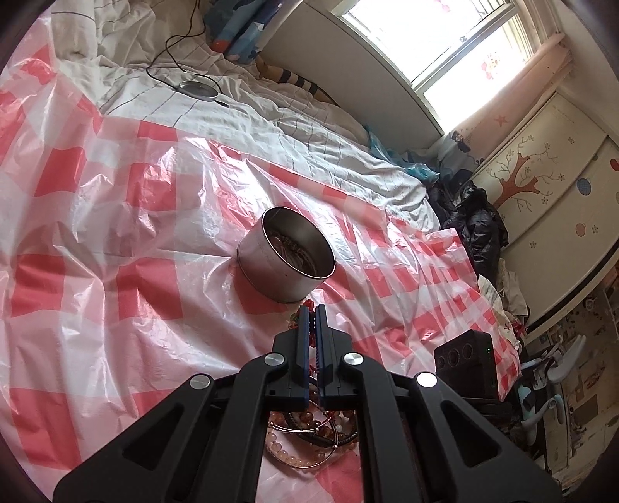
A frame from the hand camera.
Operator: From where this photo was taken, how far away is the red-and-white checked plastic sheet at (116,231)? Answer in a sentence.
Robot: From the lens, the red-and-white checked plastic sheet at (116,231) is about 15.7 centimeters away.
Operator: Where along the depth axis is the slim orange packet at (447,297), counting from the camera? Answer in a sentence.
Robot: There isn't a slim orange packet in this view.
